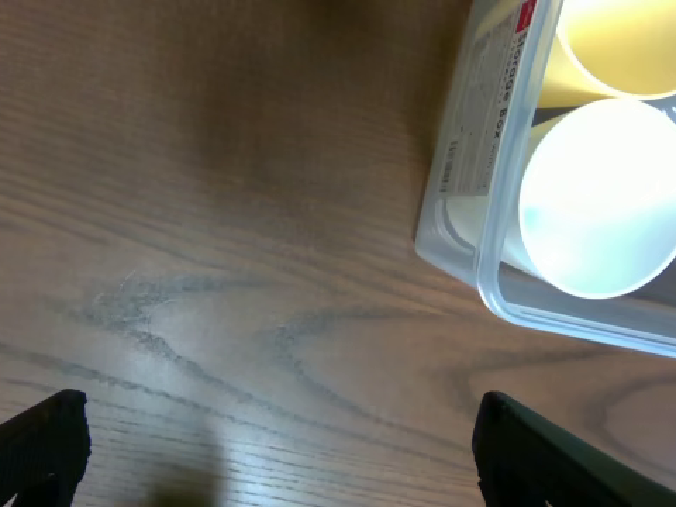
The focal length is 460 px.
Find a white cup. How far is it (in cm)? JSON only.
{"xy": [604, 209], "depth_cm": 18.6}
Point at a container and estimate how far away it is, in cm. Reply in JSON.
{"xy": [507, 49], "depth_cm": 17.1}
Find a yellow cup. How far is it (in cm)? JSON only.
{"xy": [635, 49], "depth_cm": 19.2}
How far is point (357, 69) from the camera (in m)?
0.25
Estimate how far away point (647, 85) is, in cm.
17.8
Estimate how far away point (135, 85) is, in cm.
23.8
